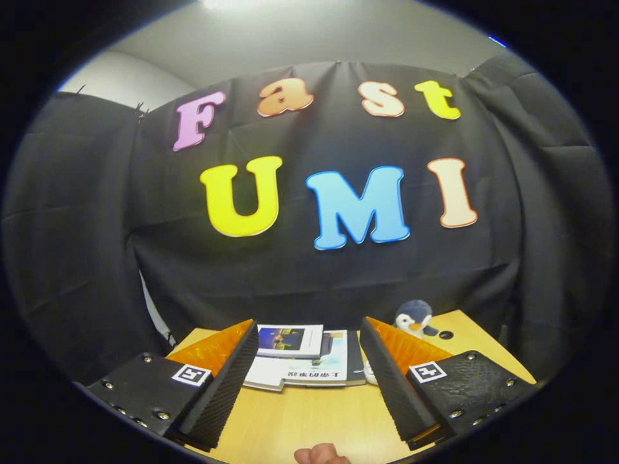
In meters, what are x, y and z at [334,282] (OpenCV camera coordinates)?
(0.091, 0.212, 0.749)

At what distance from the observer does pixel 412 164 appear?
69.8 centimetres

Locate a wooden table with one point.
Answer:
(304, 419)

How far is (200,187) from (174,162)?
24.7 cm

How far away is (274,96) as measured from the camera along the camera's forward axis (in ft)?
2.453

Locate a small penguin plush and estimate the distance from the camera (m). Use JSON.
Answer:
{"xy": [415, 317], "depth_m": 0.448}

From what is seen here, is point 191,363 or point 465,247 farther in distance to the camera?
point 465,247

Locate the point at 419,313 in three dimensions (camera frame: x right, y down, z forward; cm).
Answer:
(28.1, 23.5, 45.0)

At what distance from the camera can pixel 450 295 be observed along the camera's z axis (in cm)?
69.2

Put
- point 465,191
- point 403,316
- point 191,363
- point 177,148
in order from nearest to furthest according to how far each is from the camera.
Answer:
point 191,363 < point 403,316 < point 465,191 < point 177,148

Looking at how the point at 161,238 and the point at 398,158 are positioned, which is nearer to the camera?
the point at 398,158

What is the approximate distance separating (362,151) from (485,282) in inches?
32.45

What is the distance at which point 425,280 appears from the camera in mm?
706

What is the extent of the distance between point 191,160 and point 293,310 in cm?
85.8

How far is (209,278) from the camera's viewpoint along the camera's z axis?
80.8 cm

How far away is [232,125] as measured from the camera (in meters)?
0.772

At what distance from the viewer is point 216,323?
816mm

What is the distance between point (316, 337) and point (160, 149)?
1.189 m

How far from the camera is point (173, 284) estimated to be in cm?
82.9
